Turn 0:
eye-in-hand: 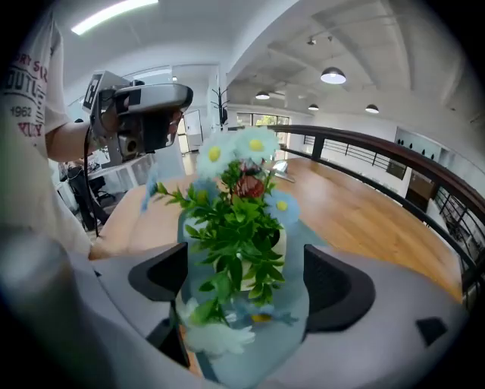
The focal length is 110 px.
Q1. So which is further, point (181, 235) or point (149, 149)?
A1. Point (181, 235)

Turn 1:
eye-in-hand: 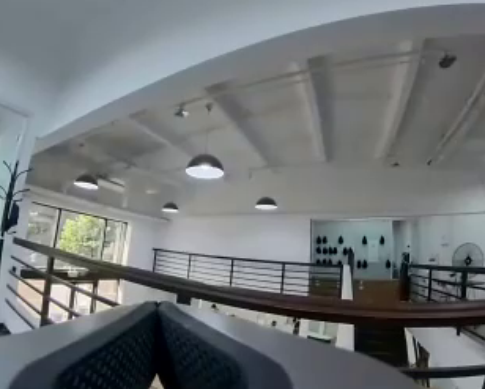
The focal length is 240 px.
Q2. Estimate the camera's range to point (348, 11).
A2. Roughly 39.1 inches

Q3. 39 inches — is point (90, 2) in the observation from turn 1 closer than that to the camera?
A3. No

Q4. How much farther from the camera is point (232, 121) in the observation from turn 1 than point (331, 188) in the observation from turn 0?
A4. 163.1 inches

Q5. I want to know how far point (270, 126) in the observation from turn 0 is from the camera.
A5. Roughly 46.3 inches

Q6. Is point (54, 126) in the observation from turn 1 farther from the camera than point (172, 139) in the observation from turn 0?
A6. Yes

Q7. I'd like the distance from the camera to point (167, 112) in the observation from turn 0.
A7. Roughly 4.5 inches

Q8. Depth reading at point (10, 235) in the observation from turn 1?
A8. Roughly 60.7 inches

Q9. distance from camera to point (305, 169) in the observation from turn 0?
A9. Roughly 21.2 inches

